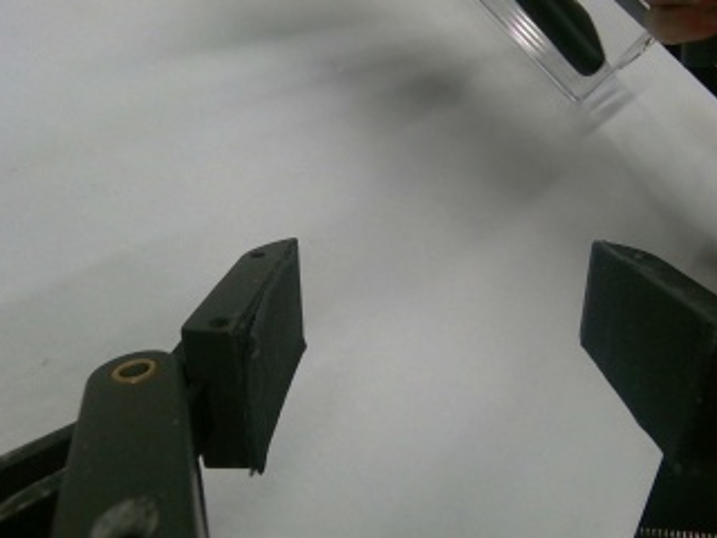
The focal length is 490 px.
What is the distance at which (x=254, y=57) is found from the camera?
0.234 m

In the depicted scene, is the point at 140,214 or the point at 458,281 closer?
the point at 140,214

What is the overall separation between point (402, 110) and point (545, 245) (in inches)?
4.14

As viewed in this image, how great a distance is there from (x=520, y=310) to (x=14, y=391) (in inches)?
7.53

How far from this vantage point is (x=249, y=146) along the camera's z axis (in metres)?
0.208

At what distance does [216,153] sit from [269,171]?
2.2 centimetres

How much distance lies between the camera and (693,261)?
0.308m

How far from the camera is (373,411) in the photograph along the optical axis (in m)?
0.174

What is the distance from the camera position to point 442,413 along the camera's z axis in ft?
0.603

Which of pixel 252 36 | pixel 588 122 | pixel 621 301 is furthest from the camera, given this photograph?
pixel 588 122

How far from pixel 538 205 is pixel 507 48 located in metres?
0.140

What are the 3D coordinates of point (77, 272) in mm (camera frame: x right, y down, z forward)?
(-88, 1, 159)

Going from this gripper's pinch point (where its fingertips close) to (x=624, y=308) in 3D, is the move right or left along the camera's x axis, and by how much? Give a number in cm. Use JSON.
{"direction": "right", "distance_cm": 3.3}

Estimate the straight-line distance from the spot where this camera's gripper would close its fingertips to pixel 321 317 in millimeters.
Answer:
81

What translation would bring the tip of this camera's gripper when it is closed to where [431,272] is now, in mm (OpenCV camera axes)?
(14, -1, 104)

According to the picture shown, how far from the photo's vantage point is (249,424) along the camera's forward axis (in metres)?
0.074

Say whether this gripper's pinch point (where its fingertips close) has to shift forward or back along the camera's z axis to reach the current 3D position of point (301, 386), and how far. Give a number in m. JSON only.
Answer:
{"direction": "forward", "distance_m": 0.058}

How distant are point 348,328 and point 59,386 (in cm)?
9.2

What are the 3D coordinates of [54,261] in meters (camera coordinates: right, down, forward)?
(-0.094, -0.002, 0.158)

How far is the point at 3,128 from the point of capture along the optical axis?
0.564 ft

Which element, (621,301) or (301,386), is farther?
(301,386)

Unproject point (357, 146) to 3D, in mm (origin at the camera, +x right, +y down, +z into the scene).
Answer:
(0, -58, 233)

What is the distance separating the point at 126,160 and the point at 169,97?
0.123 ft

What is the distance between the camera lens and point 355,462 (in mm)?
163

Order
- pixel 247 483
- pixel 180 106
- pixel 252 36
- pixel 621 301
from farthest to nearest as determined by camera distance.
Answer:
pixel 252 36, pixel 180 106, pixel 247 483, pixel 621 301

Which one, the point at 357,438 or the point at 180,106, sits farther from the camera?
the point at 180,106

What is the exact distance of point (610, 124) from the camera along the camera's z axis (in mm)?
348
